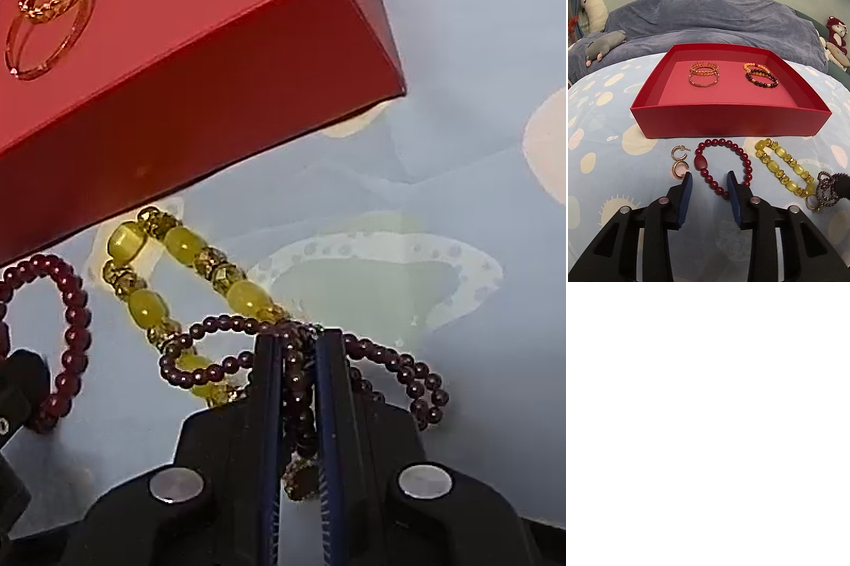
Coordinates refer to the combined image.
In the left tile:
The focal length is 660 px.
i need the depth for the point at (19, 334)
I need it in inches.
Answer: 9.1
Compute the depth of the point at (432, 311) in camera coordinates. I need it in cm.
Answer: 15.6
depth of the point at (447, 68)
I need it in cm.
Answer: 17.9
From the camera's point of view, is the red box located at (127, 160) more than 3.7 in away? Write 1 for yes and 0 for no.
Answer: 1
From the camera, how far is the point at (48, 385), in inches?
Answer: 8.2
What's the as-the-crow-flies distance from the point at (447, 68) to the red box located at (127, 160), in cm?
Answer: 10.1
